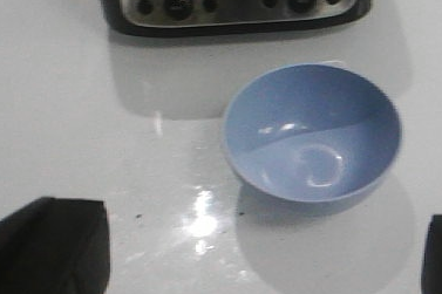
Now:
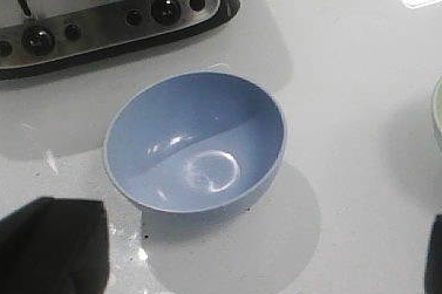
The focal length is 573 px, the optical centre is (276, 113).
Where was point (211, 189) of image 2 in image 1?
[312, 182]
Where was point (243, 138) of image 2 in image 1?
[353, 139]
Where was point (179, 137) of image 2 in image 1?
[292, 124]
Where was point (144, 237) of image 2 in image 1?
[239, 213]
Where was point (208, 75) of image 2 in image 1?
[333, 70]
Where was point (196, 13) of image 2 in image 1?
[329, 6]
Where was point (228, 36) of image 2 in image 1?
[354, 36]
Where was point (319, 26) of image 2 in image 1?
out of view
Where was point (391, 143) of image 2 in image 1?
out of view
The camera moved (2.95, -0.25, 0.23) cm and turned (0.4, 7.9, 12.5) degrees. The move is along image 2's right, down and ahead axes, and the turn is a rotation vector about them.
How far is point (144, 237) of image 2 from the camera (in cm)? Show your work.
Match in image 1: (239, 213)
Lens distortion: small
With the camera's turn undone = (239, 213) rotated by (-0.4, -7.9, -12.5) degrees = (183, 233)
Parallax in x = 183 - 144 = 39 px
Pixels from centre = 183 - 276 = -93 px
Depth = (focal length · move right - pixels from centre · move ahead) / parallax = (573 · 2.95 - (-93) · 0.23) / 39 = (1690.35 - (-21.39)) / 39 = 1711.74 / 39 = 43.9 cm
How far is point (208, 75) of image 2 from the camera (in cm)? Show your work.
Match in image 1: (333, 70)
Lens distortion: small
With the camera's turn undone = (333, 70) rotated by (-0.4, -7.9, -12.5) degrees = (244, 71)
Parallax in x = 244 - 208 = 36 px
Pixels from centre = 244 - 276 = -32 px
Depth = (focal length · move right - pixels from centre · move ahead) / parallax = (573 · 2.95 - (-32) · 0.23) / 36 = (1690.35 - (-7.36)) / 36 = 1697.71 / 36 = 47.2 cm
